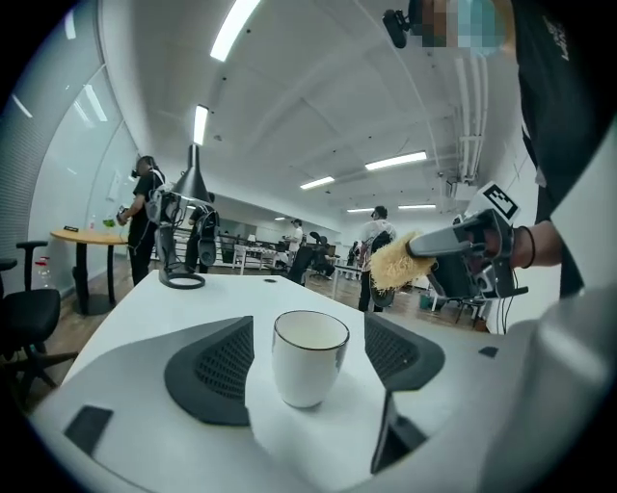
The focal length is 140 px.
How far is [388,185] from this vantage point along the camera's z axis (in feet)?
14.422

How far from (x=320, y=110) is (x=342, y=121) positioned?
21.32 inches

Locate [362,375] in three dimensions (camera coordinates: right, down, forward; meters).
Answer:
(0.078, 0.197, 0.170)

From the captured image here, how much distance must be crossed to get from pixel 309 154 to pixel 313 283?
3764 millimetres

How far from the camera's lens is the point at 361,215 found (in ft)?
19.630

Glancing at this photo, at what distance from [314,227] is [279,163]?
9.325ft

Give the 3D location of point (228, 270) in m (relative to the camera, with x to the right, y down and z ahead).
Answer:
(-2.314, 0.703, 3.750)

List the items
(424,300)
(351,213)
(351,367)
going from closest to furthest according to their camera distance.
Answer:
1. (351,367)
2. (424,300)
3. (351,213)

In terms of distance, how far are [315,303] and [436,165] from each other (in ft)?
15.029

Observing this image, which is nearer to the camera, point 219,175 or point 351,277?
point 219,175

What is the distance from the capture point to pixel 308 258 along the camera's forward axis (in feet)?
6.448

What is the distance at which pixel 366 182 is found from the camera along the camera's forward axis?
14.982 ft

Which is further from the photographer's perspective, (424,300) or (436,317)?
(424,300)

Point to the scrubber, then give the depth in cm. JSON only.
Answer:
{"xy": [390, 263], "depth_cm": 16.3}

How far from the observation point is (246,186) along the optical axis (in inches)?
170.28

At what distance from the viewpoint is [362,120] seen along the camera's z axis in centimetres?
242.7

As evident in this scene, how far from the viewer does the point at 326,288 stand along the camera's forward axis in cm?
385.6

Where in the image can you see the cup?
(308, 355)

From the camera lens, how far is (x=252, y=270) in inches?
169.76
